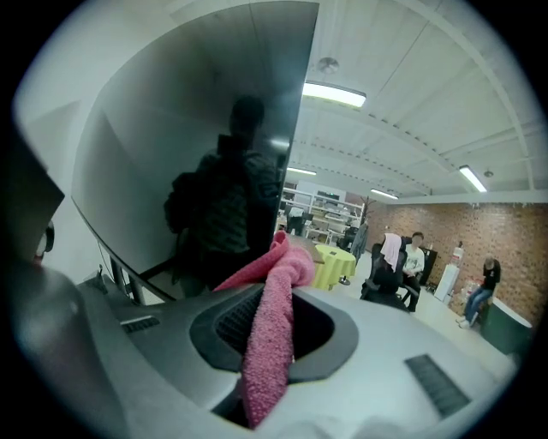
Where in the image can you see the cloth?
(269, 334)

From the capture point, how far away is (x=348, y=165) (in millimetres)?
3116

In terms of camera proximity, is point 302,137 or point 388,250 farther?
point 302,137

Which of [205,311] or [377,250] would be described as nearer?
[205,311]

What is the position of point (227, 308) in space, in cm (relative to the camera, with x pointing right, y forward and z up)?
(-2.7, 6.0, -4.9)

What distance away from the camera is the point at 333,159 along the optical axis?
3.098m

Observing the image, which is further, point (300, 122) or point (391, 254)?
point (300, 122)

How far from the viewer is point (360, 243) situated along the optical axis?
195.4 centimetres

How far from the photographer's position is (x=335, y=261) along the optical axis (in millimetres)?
1432

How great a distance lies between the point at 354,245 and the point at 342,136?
2031mm

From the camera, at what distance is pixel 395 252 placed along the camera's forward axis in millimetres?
1115

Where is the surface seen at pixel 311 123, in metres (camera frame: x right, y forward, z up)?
(0.627, 1.975, 1.721)

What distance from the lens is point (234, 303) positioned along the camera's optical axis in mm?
67

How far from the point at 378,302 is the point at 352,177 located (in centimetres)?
370.5

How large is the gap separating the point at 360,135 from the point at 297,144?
4.854 ft

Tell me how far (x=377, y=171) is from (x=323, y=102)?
8.105ft

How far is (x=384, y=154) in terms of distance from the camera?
6.669 feet

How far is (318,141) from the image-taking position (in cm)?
247.0
